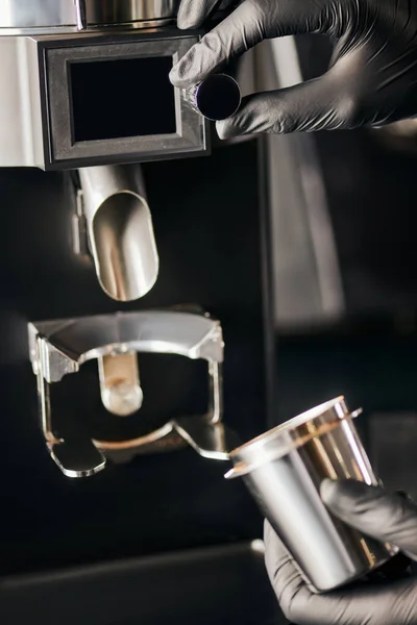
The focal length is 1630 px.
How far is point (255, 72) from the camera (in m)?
0.781
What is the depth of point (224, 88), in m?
0.730
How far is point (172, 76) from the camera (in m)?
0.728
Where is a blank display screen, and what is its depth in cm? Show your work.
Position in the image: (122, 98)
Edge pixels: (72, 103), (173, 94)
Size in the image = sqrt((173 - 72)^2 + (103 - 94)^2) = 101 px
Real size ≈ 4.6 cm
Depth = focal length * real size / size in the image = 1630 * 4.6 / 101 = 74.2 cm
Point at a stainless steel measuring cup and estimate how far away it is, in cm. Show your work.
Position in the image: (299, 499)
Edge pixels: (291, 420), (341, 584)
Size in the image = sqrt((341 - 291)^2 + (584 - 420)^2) = 171 px
Real size ≈ 7.8 cm
Depth = focal length * real size / size in the image = 1630 * 7.8 / 171 = 74.4 cm
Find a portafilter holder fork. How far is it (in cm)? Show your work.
Position in the image: (122, 363)
Edge pixels: (34, 371), (220, 383)
Size in the image = sqrt((220 - 34)^2 + (383 - 371)^2) = 186 px
Real size ≈ 9.5 cm
Depth = focal length * real size / size in the image = 1630 * 9.5 / 186 = 83.3 cm
